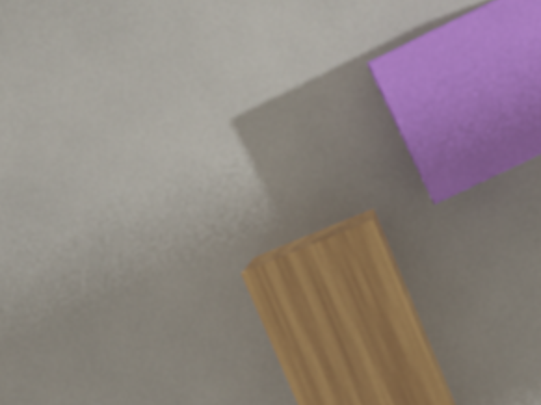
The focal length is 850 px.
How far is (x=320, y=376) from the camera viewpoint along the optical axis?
0.607 ft

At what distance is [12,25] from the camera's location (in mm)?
203

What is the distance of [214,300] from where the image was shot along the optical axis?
205 mm

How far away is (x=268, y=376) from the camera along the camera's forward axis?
0.206m

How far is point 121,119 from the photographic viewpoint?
203mm

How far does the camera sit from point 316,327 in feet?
0.603

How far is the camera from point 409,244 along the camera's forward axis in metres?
0.198
